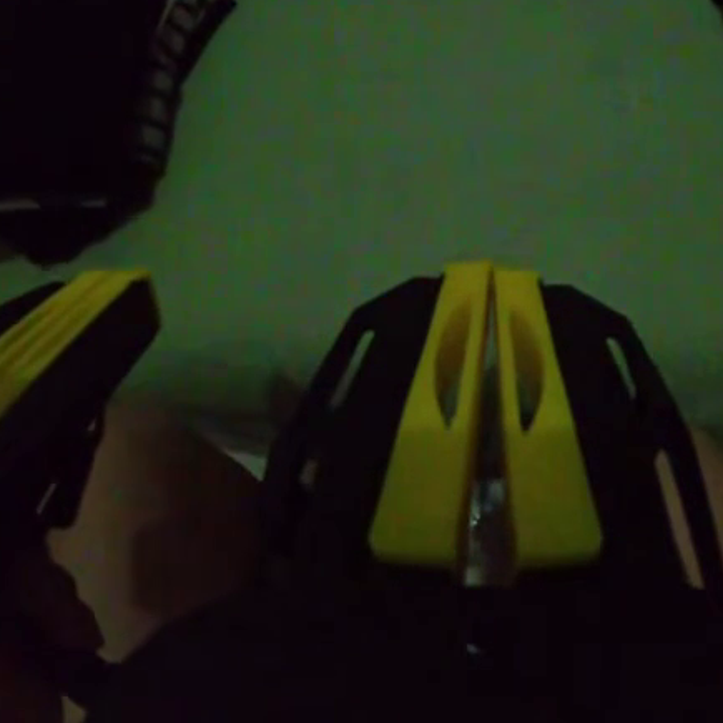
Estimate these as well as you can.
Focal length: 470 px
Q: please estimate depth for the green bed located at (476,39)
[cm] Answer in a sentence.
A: The green bed located at (476,39) is at a depth of 61.8 cm.
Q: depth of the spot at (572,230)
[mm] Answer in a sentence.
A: The range from the camera to the spot at (572,230) is 490 mm.
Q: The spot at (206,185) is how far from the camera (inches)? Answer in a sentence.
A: Looking through the camera, the spot at (206,185) is about 25.6 in away.
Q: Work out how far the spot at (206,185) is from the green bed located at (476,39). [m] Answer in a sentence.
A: A straight line from the spot at (206,185) to the green bed located at (476,39) would be 0.478 m long.
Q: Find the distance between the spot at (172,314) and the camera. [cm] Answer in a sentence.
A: The spot at (172,314) sits 60.4 cm from the camera.
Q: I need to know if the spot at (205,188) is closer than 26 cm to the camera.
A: no
